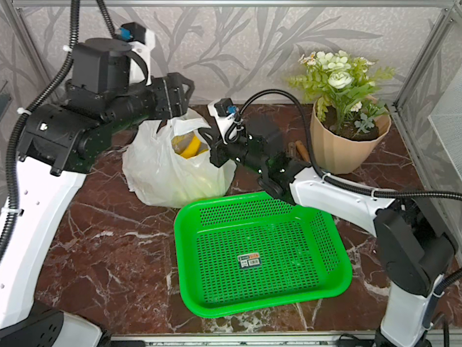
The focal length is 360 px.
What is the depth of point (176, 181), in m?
0.875
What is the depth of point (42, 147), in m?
0.402
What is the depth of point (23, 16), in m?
0.998
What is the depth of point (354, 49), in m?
1.117
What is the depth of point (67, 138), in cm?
39.4
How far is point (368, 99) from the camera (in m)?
0.981
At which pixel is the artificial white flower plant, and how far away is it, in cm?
(341, 85), 85.7 cm
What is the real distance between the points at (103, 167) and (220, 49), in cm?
50.2
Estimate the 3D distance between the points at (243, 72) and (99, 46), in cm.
79.4
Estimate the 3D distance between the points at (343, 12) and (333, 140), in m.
0.383
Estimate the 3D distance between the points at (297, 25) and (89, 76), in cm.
78.5
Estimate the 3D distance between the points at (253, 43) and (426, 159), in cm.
65.3
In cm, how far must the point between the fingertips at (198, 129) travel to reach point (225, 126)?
11.2
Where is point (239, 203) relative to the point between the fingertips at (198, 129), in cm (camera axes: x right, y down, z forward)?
10.0, 18.1, 4.7
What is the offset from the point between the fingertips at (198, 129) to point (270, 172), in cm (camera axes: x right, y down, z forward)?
14.5, 8.3, -15.5
